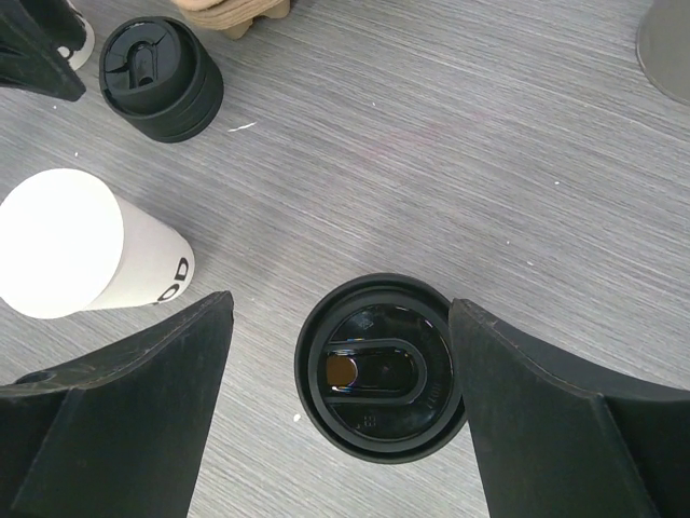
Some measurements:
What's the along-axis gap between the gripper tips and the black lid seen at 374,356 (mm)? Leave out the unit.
7
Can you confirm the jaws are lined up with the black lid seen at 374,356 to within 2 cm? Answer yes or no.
no
